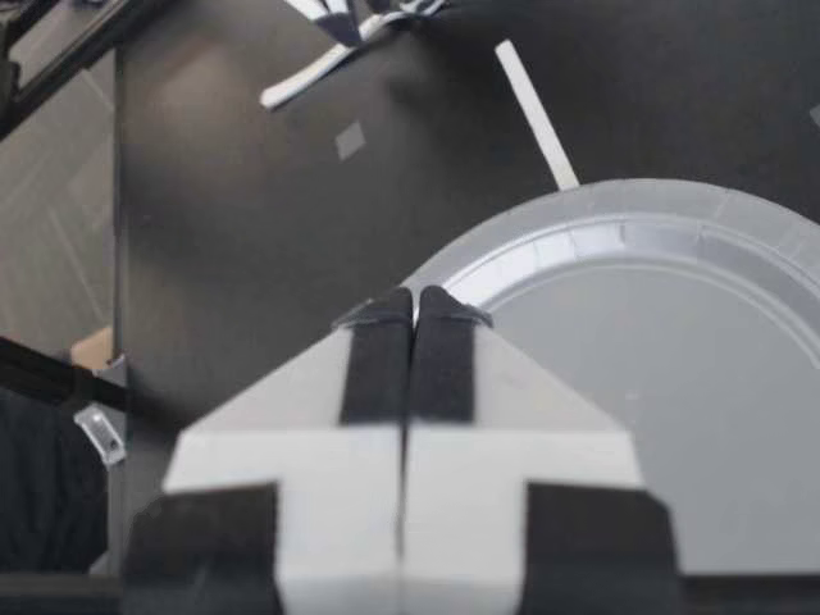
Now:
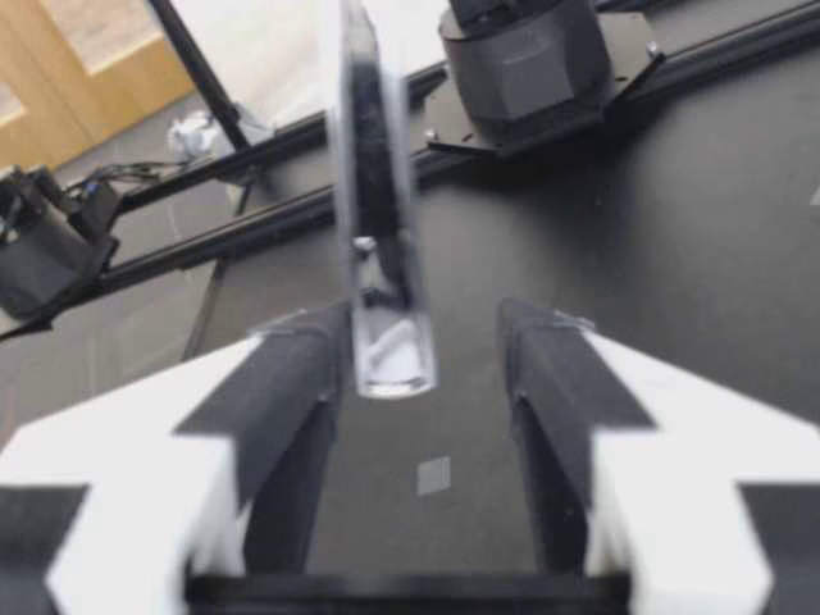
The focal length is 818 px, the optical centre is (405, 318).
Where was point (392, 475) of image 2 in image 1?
[316, 155]
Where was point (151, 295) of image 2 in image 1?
[90, 144]
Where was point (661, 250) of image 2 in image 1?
out of view
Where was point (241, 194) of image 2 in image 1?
out of view
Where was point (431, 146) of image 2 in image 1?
out of view
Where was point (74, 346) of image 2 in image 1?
[38, 218]
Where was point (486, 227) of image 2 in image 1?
out of view
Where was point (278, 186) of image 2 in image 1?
out of view
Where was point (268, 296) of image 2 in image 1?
[170, 58]
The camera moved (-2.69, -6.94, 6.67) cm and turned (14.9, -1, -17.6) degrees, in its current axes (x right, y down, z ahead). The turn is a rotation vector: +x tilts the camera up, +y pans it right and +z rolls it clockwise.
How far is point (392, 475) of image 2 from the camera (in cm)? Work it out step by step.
In image 1: (316, 155)
Lens distortion: small
With the camera's turn undone = (316, 155) rotated by (-14.9, 1, 17.6) degrees = (352, 350)
Shift in y = 350 - 475 = -125 px
Pixels from centre = 350 - 318 = 32 px
Depth = (focal length * move down - pixels from centre * move ahead) / shift = (818 * (-6.94) - 32 * 6.67) / (-125) = (-5676.92 - 213.44) / (-125) = -5890.36 / (-125) = 47.1 cm
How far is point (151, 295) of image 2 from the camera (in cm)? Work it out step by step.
In image 1: (90, 144)
Lens distortion: small
With the camera's turn undone = (90, 144) rotated by (-14.9, 1, 17.6) degrees = (149, 275)
Shift in y = 275 - 295 = -20 px
Pixels from centre = 275 - 318 = -43 px
Depth = (focal length * move down - pixels from centre * move ahead) / shift = (818 * (-6.94) - (-43) * 6.67) / (-20) = (-5676.92 - (-286.81)) / (-20) = -5390.11 / (-20) = 269.5 cm
